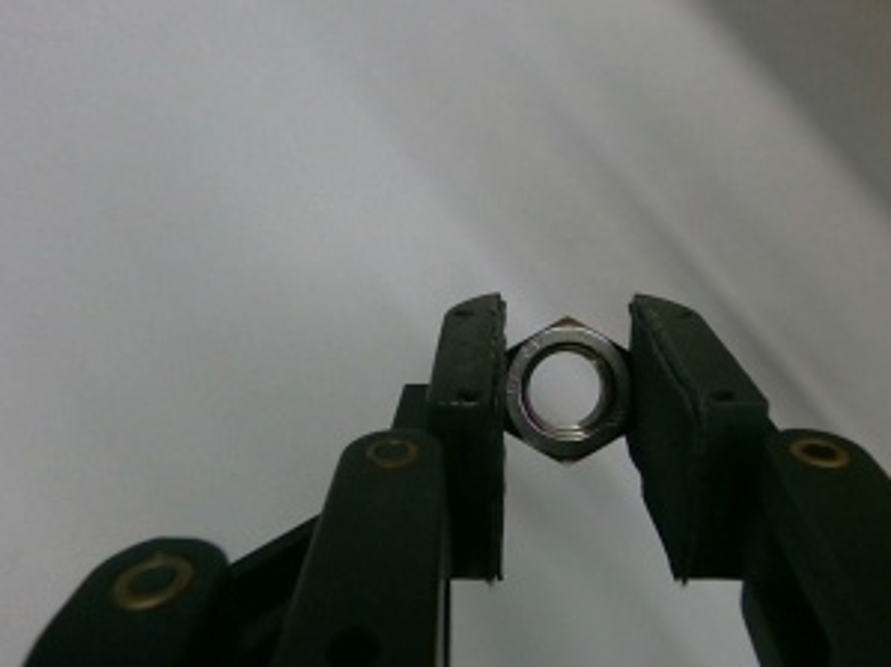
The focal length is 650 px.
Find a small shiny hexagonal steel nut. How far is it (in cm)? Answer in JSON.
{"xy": [567, 442], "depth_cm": 9.2}
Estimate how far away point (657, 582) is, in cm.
14.4
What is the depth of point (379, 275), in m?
0.152
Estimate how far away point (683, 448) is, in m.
0.077
